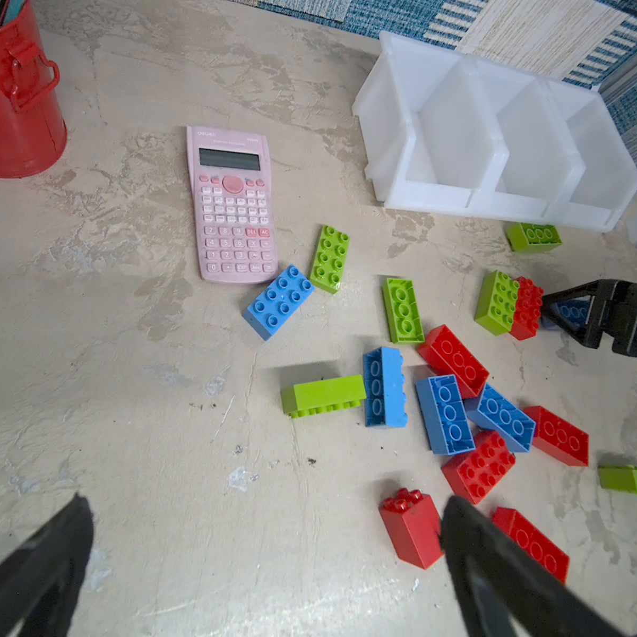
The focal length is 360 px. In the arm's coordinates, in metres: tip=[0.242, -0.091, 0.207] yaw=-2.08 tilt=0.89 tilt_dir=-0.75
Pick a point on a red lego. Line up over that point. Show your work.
Red lego: pixel (409, 511)
Where the gripper would land: (187, 483)
Error right in the picture ≈ 0.167 m
Error up in the picture ≈ -0.020 m
Picture right, in the arm's axes = (cos(yaw), sin(yaw)) = (cos(-2.08), sin(-2.08)) = (-0.487, -0.873)
Picture up, in the arm's axes = (-sin(yaw), cos(yaw)) = (0.873, -0.487)
Move = error right × picture right + error up × picture up = 0.167 × (-0.487, -0.873) + (-0.020) × (0.873, -0.487) = (-0.099, -0.136) m
Goal = tip + move = (0.242, -0.091) + (-0.099, -0.136) = (0.143, -0.227) m
Length of the move = √((-0.099)² + (-0.136)²) = 0.168 m
Already lined up (within 0.02 m)? 0.168 ≥ 0.02, so no
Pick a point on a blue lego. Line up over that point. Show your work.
Blue lego: pixel (288, 290)
Where the gripper would land: (187, 483)
Error right in the picture ≈ 0.075 m
Error up in the picture ≈ 0.148 m
Picture right, in the arm's axes = (cos(yaw), sin(yaw)) = (cos(-2.08), sin(-2.08)) = (-0.487, -0.873)
Picture up, in the arm's axes = (-sin(yaw), cos(yaw)) = (0.873, -0.487)
Move = error right × picture right + error up × picture up = 0.075 × (-0.487, -0.873) + 0.148 × (0.873, -0.487) = (0.093, -0.138) m
Goal = tip + move = (0.242, -0.091) + (0.093, -0.138) = (0.335, -0.229) m
Length of the move = √(0.093² + (-0.138)²) = 0.166 m
Already lined up (within 0.02 m)? 0.166 ≥ 0.02, so no
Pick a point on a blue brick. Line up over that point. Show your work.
Blue brick: pixel (447, 425)
Where the gripper would land: (187, 483)
Error right in the picture ≈ 0.229 m
Error up in the picture ≈ 0.042 m
Picture right, in the arm's axes = (cos(yaw), sin(yaw)) = (cos(-2.08), sin(-2.08)) = (-0.487, -0.873)
Picture up, in the arm's axes = (-sin(yaw), cos(yaw)) = (0.873, -0.487)
Move = error right × picture right + error up × picture up = 0.229 × (-0.487, -0.873) + 0.042 × (0.873, -0.487) = (-0.075, -0.220) m
Goal = tip + move = (0.242, -0.091) + (-0.075, -0.220) = (0.167, -0.311) m
Length of the move = √((-0.075)² + (-0.220)²) = 0.232 m
Already lined up (within 0.02 m)? 0.232 ≥ 0.02, so no
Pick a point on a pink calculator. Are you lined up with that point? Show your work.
Pink calculator: pixel (228, 155)
Where the gripper would land: (187, 483)
Error right in the picture ≈ 0.016 m
Error up in the picture ≈ 0.278 m
Picture right, in the arm's axes = (cos(yaw), sin(yaw)) = (cos(-2.08), sin(-2.08)) = (-0.487, -0.873)
Picture up, in the arm's axes = (-sin(yaw), cos(yaw)) = (0.873, -0.487)
Move = error right × picture right + error up × picture up = 0.016 × (-0.487, -0.873) + 0.278 × (0.873, -0.487) = (0.235, -0.149) m
Goal = tip + move = (0.242, -0.091) + (0.235, -0.149) = (0.477, -0.240) m
Length of the move = √(0.235² + (-0.149)²) = 0.278 m
Lined up (within 0.02 m)? 0.278 ≥ 0.02, so no
